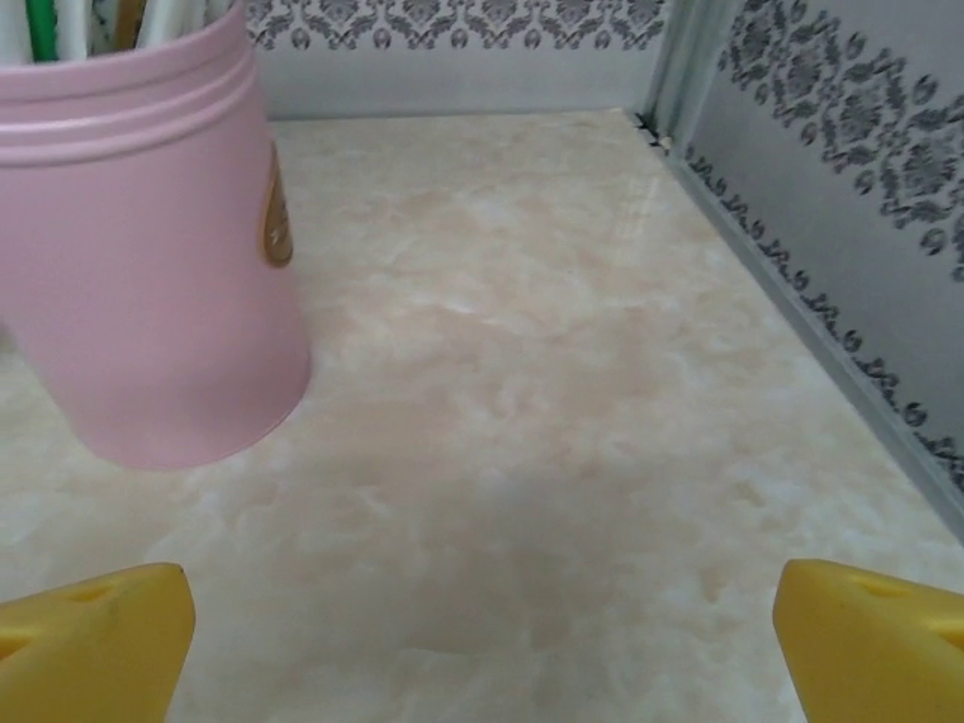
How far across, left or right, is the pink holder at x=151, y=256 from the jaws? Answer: Left 0.096 m.
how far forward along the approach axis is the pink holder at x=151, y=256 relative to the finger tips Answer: 0.099 m.
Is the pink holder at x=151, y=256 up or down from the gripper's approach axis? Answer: Up.
